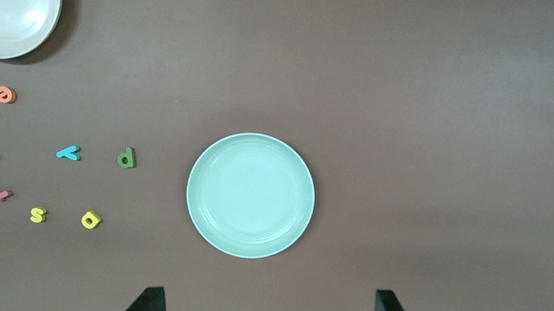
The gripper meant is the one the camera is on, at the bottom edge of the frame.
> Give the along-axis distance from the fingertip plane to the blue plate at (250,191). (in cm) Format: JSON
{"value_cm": 40.9}
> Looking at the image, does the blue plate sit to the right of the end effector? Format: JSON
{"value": false}
